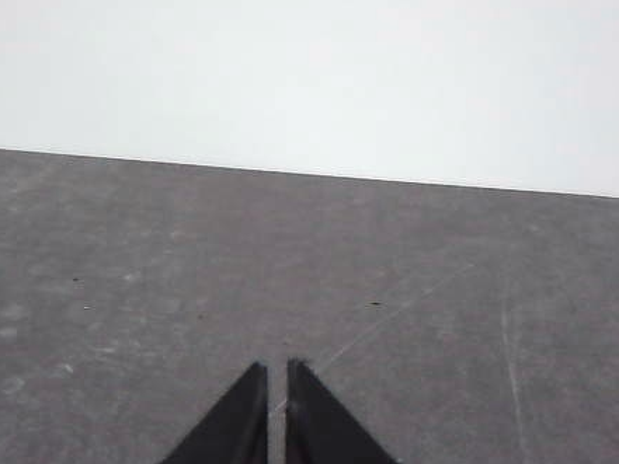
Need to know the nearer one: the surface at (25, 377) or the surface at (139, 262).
The surface at (25, 377)
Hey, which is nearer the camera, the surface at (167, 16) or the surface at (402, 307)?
The surface at (402, 307)
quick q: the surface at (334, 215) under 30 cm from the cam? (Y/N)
N
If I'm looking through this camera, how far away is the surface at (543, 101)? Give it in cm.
Around 71.1 cm
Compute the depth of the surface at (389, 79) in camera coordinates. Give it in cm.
Around 69.7 cm
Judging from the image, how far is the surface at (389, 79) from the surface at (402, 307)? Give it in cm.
Around 31.4 cm
